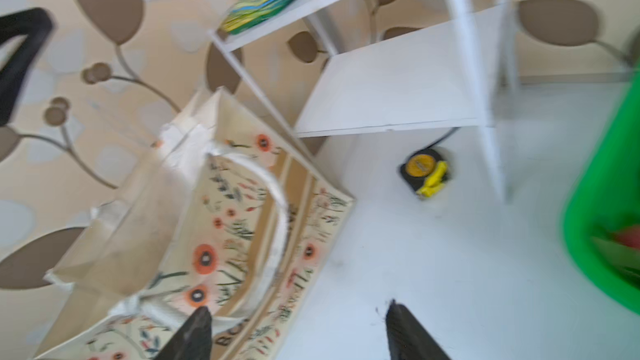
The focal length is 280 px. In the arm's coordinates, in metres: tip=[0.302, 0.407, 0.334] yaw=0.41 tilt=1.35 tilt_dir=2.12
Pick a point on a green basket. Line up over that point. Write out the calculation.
Green basket: at (615, 199)
Going straight down, the gripper lands: below the image
Gap right in the image ≈ 0.216 m
Gap up in the image ≈ 0.146 m
Image right, in the arm's axes = (cos(yaw), sin(yaw)) = (cos(0.41), sin(0.41)) = (0.917, 0.399)
Image up, in the arm's axes = (-sin(yaw), cos(yaw)) = (-0.399, 0.917)
Move = gap right × image right + gap up × image up = 0.216 × (0.917, 0.399) + 0.146 × (-0.399, 0.917) = (0.140, 0.220) m
Goal = tip + move = (0.302, 0.407) + (0.140, 0.220) = (0.442, 0.627) m
Distance to move = √(0.140² + 0.220²) = 0.261 m
Lined up to begin with (within 0.02 m)? 0.261 ≥ 0.02, so no
